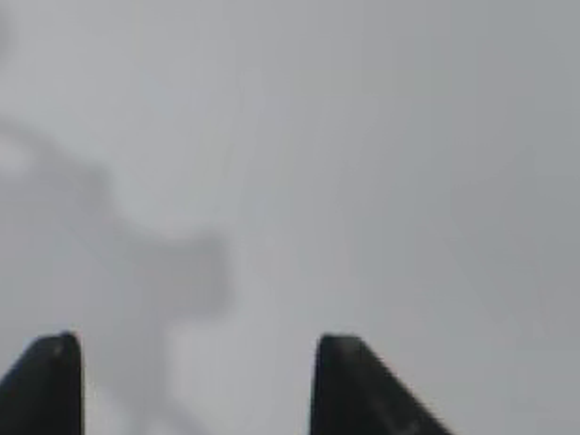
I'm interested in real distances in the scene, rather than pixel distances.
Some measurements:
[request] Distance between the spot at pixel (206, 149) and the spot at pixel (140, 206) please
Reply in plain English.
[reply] roughly 2.6 cm
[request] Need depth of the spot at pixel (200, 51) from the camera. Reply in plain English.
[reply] 27.5 cm or so.
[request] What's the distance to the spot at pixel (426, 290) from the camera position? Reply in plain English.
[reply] Estimated at 27.4 cm.
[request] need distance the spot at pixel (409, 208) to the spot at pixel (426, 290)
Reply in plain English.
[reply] Estimated: 2.4 cm.
